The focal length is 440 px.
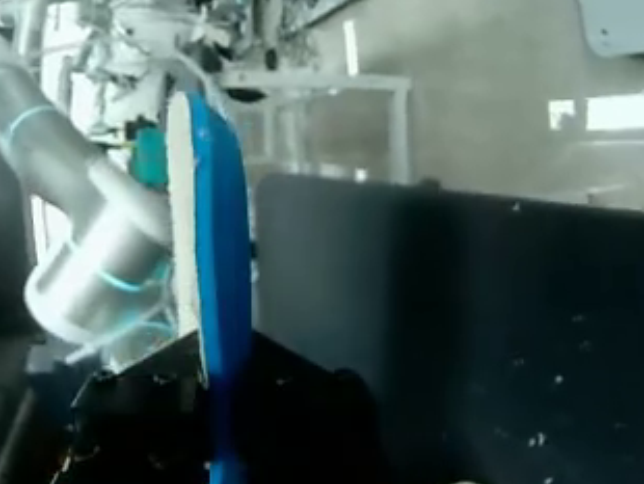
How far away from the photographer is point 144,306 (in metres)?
0.420

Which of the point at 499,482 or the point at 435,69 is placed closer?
the point at 499,482

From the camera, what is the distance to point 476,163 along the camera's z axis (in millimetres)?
1222

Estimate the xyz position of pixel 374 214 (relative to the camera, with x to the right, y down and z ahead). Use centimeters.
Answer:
(4.3, -2.1, 35.1)

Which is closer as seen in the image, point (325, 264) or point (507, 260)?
point (507, 260)

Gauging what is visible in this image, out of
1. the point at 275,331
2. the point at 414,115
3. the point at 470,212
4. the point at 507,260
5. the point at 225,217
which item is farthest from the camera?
the point at 414,115

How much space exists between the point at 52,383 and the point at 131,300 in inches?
64.59

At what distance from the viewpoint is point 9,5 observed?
2.961 ft

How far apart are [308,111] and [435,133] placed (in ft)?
3.521

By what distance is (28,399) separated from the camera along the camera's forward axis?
3.957m

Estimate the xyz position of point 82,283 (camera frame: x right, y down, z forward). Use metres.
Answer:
(-0.220, 0.045, 0.365)

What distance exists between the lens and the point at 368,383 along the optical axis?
37.6 centimetres

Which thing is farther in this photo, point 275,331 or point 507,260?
point 275,331

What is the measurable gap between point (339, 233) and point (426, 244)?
0.449ft

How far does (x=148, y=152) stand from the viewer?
2560mm

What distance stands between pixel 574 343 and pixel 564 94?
914 millimetres

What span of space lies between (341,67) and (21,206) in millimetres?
4254

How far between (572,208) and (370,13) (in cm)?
164.4

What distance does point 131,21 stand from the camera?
153.72 inches

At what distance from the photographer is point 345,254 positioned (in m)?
0.406

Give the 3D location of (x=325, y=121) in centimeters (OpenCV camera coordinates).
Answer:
(2.6, -59.1, 212.5)

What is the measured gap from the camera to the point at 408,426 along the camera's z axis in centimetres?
31.6

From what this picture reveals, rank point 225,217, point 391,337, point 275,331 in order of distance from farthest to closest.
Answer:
1. point 275,331
2. point 391,337
3. point 225,217
